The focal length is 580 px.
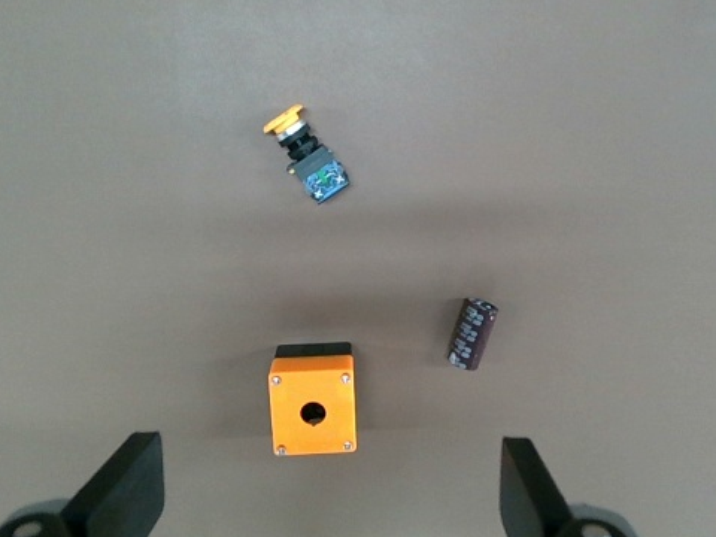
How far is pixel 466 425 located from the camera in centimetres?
57.9

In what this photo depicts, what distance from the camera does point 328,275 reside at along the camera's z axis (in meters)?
0.53

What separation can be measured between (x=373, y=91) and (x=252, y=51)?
0.11 metres

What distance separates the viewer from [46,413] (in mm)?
562

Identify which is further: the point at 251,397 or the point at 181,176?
the point at 251,397

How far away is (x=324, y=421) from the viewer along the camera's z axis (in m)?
0.51

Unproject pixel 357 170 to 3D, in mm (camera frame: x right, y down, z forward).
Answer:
(-1, -87, 510)

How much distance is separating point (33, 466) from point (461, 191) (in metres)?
0.49

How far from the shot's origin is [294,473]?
23.12 inches

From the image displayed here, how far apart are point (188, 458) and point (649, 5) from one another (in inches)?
23.52

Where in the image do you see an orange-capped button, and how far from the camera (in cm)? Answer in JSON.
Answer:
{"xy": [305, 157], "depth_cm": 48.2}

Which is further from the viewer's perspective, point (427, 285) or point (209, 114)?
point (427, 285)

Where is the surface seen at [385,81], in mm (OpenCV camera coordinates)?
(24, -162, 490)

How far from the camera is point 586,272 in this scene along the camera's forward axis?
54.0cm

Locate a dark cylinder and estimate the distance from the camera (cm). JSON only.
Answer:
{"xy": [475, 333], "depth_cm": 52.7}

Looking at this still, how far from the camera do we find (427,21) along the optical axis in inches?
18.83

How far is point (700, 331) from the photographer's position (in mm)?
559

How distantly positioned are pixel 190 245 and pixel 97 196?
0.09 meters

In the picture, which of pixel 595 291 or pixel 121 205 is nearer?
pixel 121 205

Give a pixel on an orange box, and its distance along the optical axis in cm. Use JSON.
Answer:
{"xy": [311, 402], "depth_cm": 51.9}
